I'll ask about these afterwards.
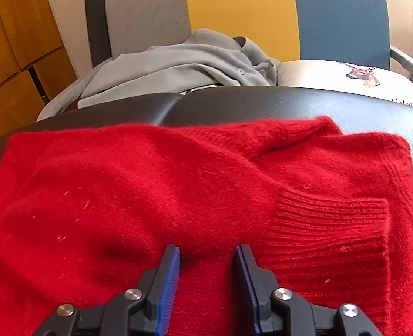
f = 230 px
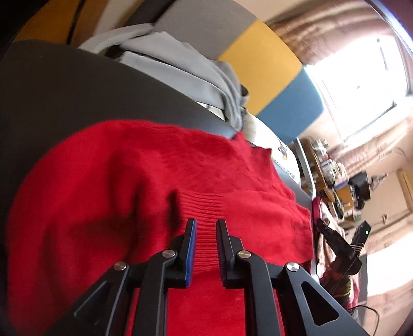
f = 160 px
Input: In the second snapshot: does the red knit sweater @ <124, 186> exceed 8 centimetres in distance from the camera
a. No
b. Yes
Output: b
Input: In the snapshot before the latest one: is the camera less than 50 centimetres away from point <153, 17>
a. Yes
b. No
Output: b
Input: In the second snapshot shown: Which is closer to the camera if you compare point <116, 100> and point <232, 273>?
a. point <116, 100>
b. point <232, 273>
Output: b
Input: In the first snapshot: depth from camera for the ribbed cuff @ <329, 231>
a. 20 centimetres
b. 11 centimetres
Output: b
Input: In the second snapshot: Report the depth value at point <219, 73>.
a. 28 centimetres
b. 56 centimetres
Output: b
